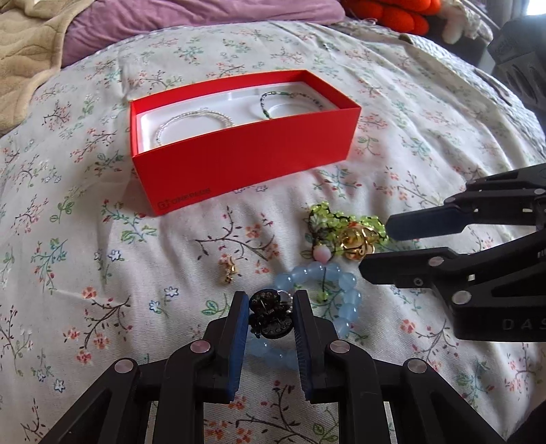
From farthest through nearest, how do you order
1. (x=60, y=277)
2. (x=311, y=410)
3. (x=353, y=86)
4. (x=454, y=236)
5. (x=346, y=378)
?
(x=353, y=86) → (x=454, y=236) → (x=60, y=277) → (x=311, y=410) → (x=346, y=378)

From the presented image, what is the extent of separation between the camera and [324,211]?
185 millimetres

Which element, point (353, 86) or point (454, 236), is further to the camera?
point (353, 86)

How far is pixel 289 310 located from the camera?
0.120 m

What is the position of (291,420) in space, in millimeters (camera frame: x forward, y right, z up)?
(106, 9, -103)

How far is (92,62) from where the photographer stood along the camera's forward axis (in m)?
0.286

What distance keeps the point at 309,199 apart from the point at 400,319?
112mm

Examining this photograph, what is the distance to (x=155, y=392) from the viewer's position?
0.061 meters

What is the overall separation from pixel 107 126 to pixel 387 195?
0.312m

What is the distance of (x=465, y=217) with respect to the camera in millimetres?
118

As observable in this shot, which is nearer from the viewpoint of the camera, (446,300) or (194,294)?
(446,300)

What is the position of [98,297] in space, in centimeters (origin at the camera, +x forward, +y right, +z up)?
(13.2, -11.7, -4.5)

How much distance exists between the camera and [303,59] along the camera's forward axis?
356mm

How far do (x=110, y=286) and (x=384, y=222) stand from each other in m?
0.207

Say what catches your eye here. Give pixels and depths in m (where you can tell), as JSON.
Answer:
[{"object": "pale blue bead bracelet", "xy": [345, 293]}, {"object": "dark green bead bracelet", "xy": [290, 99]}, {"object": "clear bead bracelet", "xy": [194, 124]}, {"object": "red box", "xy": [238, 150], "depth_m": 0.167}, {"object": "small gold earring", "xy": [229, 269], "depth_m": 0.159}]

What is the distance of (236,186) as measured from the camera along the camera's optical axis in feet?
0.635

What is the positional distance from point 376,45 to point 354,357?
0.594 meters

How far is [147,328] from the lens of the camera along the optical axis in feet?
0.421
